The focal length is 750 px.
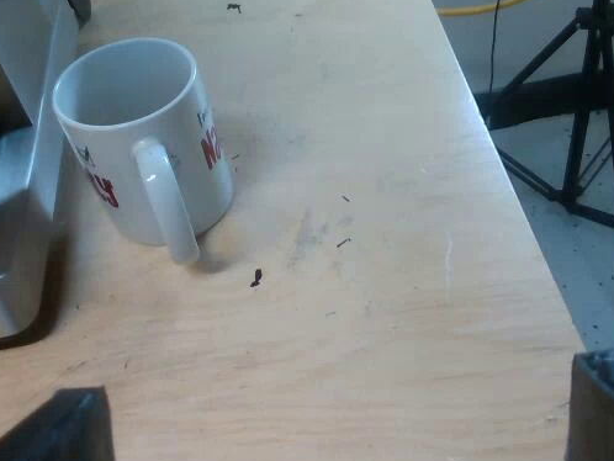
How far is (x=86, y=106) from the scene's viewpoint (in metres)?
0.448

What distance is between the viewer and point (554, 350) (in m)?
0.380

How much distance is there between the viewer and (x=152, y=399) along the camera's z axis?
0.395 m

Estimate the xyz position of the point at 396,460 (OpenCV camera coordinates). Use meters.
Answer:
(0.042, 0.109, 0.352)

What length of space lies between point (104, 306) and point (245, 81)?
0.217 meters

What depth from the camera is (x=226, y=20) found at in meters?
0.636

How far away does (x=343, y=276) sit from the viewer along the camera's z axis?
1.421 feet

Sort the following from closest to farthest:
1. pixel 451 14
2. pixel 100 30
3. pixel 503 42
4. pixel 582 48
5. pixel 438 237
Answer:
pixel 438 237 → pixel 100 30 → pixel 451 14 → pixel 503 42 → pixel 582 48

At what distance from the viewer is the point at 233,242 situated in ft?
1.521

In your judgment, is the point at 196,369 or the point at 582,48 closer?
the point at 196,369

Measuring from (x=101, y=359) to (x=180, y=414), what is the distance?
0.062 metres

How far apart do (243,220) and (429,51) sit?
208 millimetres

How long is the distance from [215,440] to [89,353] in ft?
0.316

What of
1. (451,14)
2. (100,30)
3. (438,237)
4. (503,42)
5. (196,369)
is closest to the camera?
(196,369)

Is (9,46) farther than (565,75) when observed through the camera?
No

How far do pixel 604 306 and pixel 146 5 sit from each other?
99.4cm

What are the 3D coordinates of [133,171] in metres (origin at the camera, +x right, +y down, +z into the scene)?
(-0.096, -0.032, 0.421)

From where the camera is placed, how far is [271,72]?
579 millimetres

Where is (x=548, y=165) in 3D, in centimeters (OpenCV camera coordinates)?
(50.2, -13.5, 156.7)

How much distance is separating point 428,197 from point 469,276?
0.068 m

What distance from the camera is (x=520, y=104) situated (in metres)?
1.614

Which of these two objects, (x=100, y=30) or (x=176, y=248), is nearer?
(x=176, y=248)

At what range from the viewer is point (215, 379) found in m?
0.398
